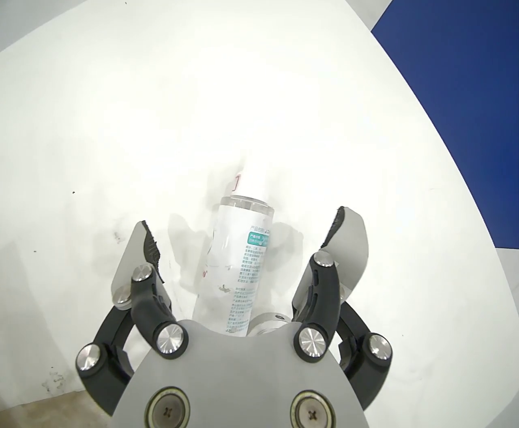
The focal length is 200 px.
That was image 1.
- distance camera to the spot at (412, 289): 381 mm
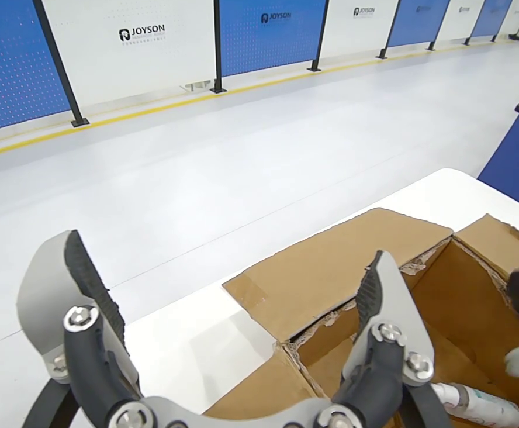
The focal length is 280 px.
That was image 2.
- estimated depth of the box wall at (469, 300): 402 mm
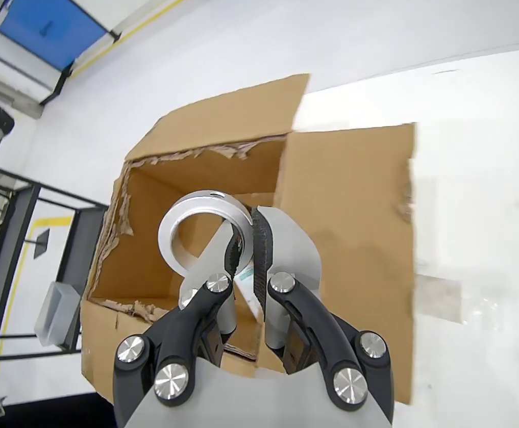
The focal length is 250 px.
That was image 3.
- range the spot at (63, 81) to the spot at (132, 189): 4557 mm
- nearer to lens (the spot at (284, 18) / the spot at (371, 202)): the spot at (371, 202)
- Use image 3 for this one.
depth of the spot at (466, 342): 257 mm
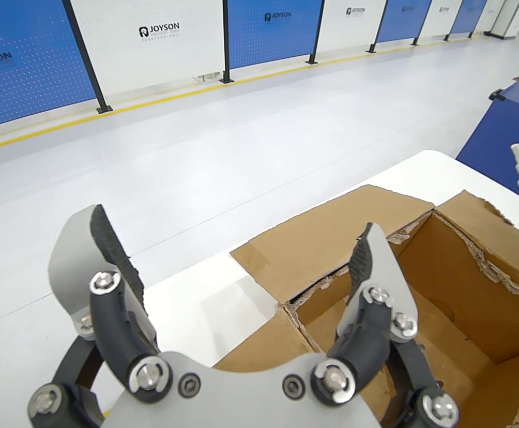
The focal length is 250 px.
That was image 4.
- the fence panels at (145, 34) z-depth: 2103 mm
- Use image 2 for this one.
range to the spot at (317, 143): 2320 mm
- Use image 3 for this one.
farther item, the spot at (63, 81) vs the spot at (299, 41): the spot at (63, 81)
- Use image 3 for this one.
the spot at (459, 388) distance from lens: 248 mm
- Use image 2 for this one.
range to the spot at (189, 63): 2670 mm
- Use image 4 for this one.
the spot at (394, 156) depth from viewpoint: 2029 mm
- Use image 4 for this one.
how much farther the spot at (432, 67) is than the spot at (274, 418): 3648 mm
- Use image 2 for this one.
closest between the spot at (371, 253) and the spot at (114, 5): the spot at (371, 253)
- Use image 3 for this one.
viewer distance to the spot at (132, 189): 422 mm
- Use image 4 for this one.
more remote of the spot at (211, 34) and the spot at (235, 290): the spot at (211, 34)
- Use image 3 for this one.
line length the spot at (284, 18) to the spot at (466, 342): 1996 mm
